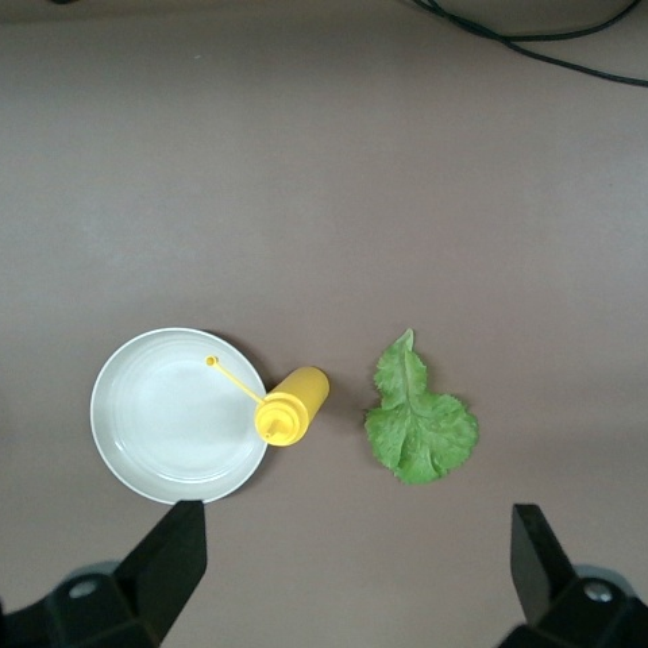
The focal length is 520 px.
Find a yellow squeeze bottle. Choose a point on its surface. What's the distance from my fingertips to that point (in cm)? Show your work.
Where the fingertips would meet: at (362, 516), depth ≈ 16.4 cm
Yellow squeeze bottle: at (290, 405), depth ≈ 44.2 cm
Forward = object depth − fingertip depth = 44.2 − 16.4 = 27.8 cm
Right of the fingertips ≈ -7.9 cm
Down from the fingertips ≈ 0.7 cm
Total distance = √(forward² + right² + down²) = √(27.8² + (-7.9)² + 0.7²) = 28.9 cm
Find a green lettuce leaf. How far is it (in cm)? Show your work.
Pixel: (423, 432)
Edges: (377, 370), (449, 470)
Apparent size = √((449 − 377)² + (470 − 370)²) = 123 px
Physical size ≈ 13.8 cm
Depth = focal length × physical size / apparent size = 520 × 13.8 / 123 = 58.3 cm
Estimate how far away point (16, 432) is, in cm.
59.6
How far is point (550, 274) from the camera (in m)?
0.573
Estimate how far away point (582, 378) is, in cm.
58.3
